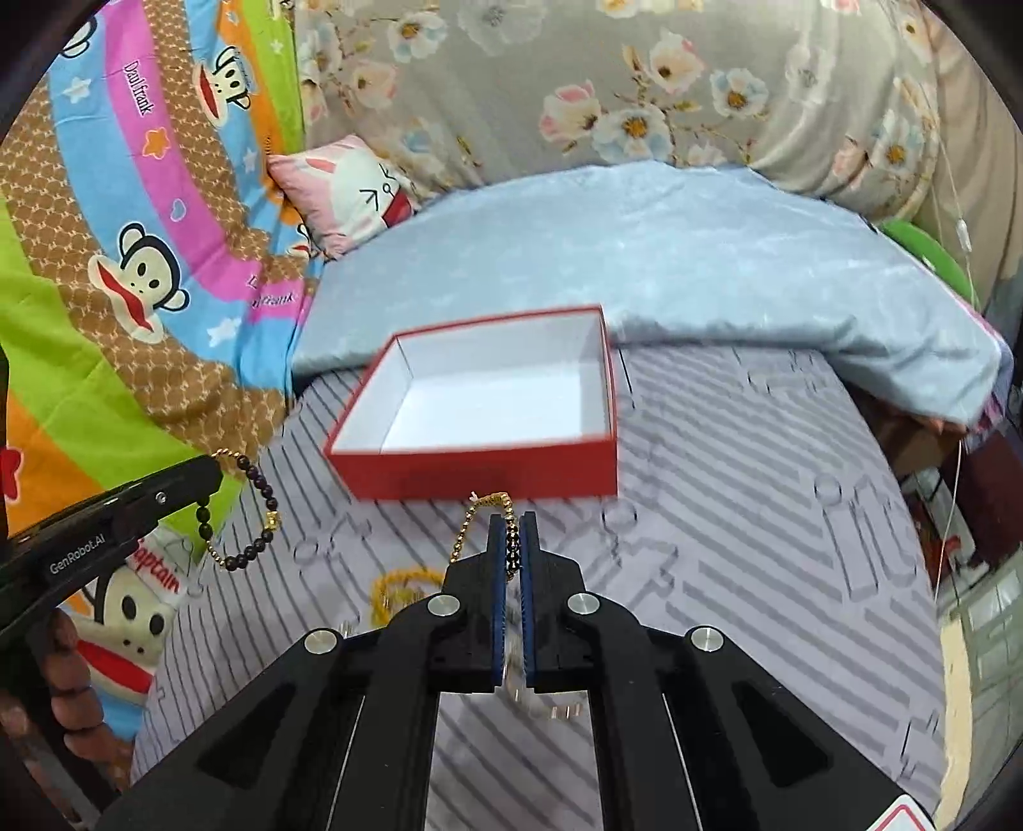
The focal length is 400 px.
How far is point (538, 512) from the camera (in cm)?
29.5
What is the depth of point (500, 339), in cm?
41.3
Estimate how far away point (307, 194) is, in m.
0.76
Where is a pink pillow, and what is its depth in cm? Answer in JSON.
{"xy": [346, 194], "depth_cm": 80.7}
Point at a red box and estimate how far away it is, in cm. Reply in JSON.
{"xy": [484, 405], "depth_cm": 39.8}
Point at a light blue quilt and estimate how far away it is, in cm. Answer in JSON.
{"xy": [704, 255], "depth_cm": 49.9}
